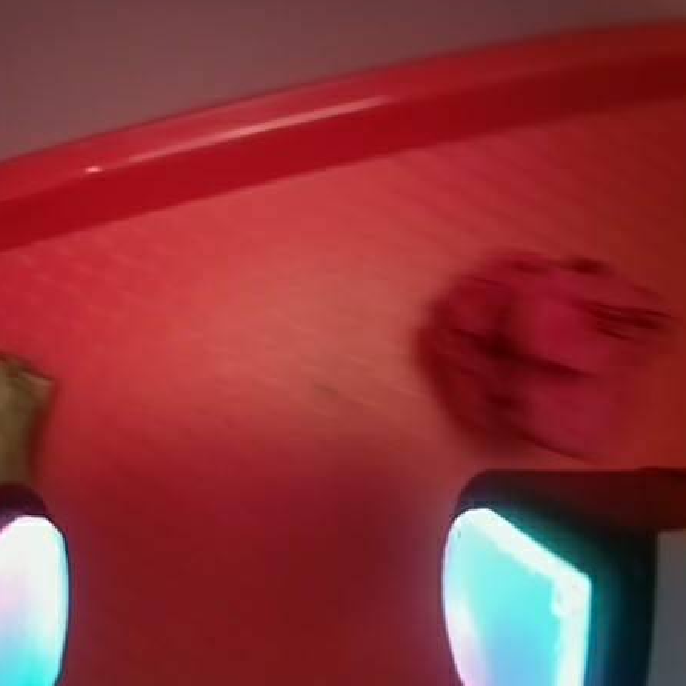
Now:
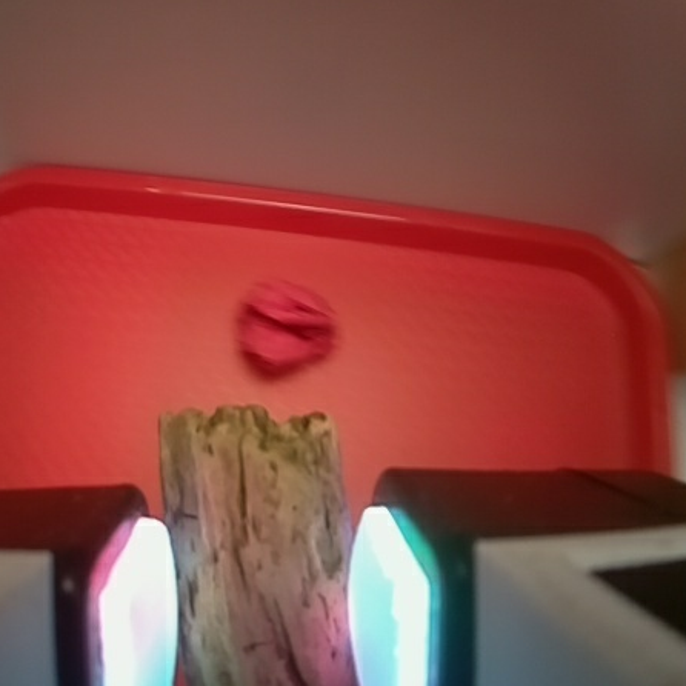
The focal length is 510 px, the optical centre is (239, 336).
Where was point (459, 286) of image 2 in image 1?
out of view
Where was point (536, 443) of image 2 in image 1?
out of view
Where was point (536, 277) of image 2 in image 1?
out of view
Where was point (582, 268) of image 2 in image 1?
out of view
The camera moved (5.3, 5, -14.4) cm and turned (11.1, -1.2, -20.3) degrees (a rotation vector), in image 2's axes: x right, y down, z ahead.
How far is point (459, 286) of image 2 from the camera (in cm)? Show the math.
Same point in image 1: out of view, so can't triangulate
Depth by eye ≈ 31.1 cm
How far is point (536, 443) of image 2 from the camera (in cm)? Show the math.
Same point in image 1: out of view, so can't triangulate
Depth by eye ≈ 28.6 cm
